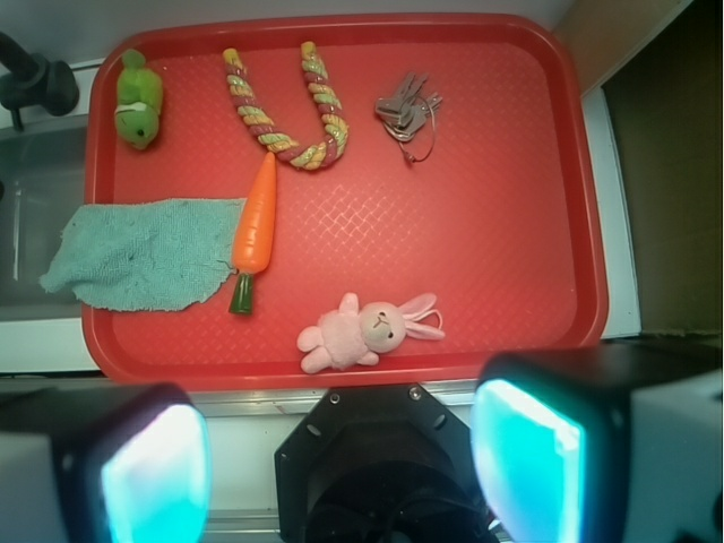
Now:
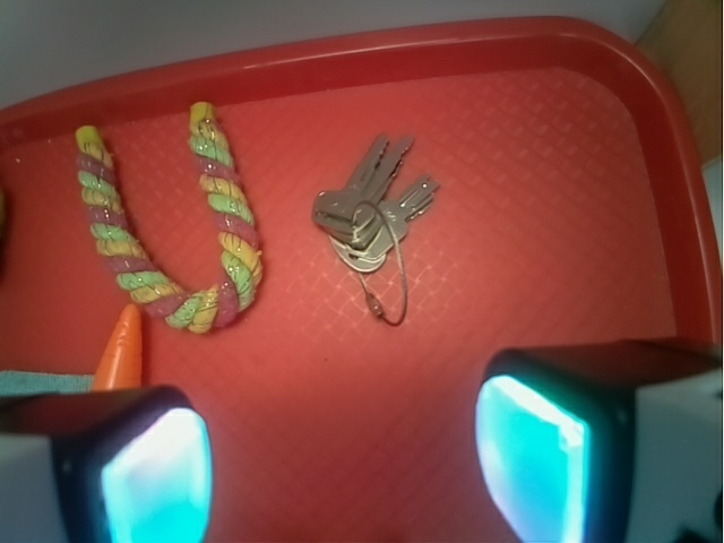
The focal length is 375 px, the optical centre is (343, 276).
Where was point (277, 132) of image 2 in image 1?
[352, 64]
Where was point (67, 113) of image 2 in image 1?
[214, 39]
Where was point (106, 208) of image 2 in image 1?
[251, 97]
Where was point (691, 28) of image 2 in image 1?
[579, 23]
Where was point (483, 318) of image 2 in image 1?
[464, 168]
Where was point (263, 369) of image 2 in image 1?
[346, 192]
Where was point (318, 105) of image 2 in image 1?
[375, 51]
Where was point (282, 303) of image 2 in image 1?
[356, 157]
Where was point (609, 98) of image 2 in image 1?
[532, 61]
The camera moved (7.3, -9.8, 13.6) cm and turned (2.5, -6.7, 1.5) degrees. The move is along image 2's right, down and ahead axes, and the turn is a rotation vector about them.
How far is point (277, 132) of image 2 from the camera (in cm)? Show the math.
In image 1: (352, 64)
Lens distortion: small
Without the rotation = (352, 64) rotated by (-2.5, 6.7, -1.5) degrees = (390, 83)
Shift in x = 390 - 277 = 113 px
Pixels from centre = 390 - 343 = 47 px
Depth = (focal length · move right - pixels from centre · move ahead) / shift = (375 · 7.3 - 47 · 13.6) / 113 = (2737.5 - 639.2) / 113 = 2098.3 / 113 = 18.6 cm
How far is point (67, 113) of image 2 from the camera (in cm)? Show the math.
In image 1: (214, 39)
Lens distortion: too large to triangulate
Depth by eye ≈ 19.1 cm
